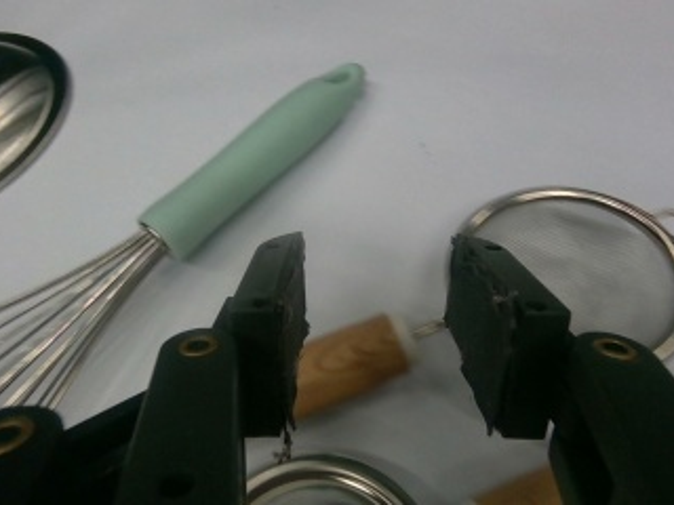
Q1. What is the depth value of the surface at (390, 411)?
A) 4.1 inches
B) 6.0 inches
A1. B

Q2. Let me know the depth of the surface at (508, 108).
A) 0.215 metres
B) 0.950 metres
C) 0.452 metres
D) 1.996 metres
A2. A

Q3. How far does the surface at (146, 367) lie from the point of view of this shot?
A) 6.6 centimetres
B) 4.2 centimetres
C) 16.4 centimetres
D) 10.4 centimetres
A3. C

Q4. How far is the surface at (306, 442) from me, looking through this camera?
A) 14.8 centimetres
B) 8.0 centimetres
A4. A

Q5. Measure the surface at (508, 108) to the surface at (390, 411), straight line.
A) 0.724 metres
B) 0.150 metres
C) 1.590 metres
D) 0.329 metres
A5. B

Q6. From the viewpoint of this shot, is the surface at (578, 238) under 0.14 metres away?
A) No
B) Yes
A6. A

